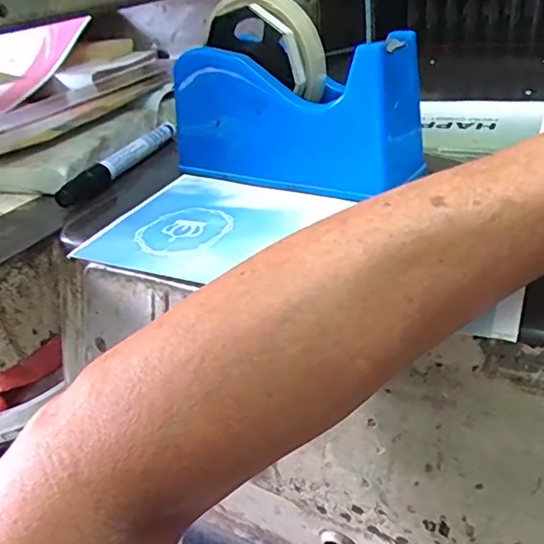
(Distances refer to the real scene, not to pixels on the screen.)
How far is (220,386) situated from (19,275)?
19.9cm

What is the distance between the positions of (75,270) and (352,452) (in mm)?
187

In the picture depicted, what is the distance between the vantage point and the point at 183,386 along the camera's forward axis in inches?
6.80

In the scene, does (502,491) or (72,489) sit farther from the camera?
(502,491)

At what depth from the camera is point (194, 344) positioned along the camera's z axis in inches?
7.01

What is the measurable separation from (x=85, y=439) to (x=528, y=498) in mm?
173

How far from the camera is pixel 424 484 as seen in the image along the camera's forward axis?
243 millimetres

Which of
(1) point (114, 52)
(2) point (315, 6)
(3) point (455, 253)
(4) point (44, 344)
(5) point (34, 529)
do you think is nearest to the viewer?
(5) point (34, 529)

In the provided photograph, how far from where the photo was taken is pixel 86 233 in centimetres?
33.0

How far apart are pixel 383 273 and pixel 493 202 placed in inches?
1.78

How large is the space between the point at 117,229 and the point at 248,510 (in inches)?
7.58

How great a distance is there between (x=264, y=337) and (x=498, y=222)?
0.288ft

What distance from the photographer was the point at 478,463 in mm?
230

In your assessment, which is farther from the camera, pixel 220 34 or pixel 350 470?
pixel 220 34

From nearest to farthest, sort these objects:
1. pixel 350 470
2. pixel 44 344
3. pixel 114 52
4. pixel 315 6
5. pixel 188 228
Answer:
1. pixel 350 470
2. pixel 188 228
3. pixel 44 344
4. pixel 315 6
5. pixel 114 52

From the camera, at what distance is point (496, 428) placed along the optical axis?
0.223 m

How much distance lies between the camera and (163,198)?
36.3 centimetres

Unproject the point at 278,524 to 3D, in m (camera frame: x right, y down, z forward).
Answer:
(0.004, 0.156, 0.342)

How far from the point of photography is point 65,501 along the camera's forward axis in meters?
0.165

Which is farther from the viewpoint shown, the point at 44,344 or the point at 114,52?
the point at 114,52

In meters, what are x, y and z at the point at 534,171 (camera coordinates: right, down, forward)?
(0.092, -0.035, 0.194)

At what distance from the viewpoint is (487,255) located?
0.611 ft

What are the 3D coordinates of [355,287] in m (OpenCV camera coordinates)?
(0.027, 0.005, 0.182)
